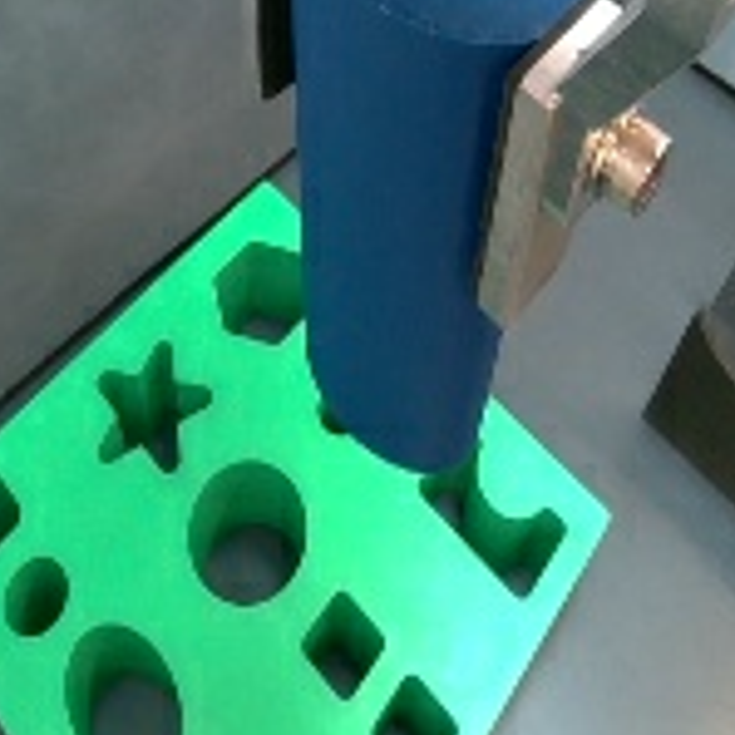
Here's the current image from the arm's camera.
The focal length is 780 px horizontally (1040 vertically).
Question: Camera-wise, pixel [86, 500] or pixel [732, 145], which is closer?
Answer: Pixel [86, 500]

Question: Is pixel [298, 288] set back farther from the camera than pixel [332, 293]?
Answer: Yes

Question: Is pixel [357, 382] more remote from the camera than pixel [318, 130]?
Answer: Yes

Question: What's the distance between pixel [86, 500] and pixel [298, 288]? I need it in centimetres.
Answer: 14.4 centimetres

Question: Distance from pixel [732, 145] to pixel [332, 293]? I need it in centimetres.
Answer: 47.7 centimetres

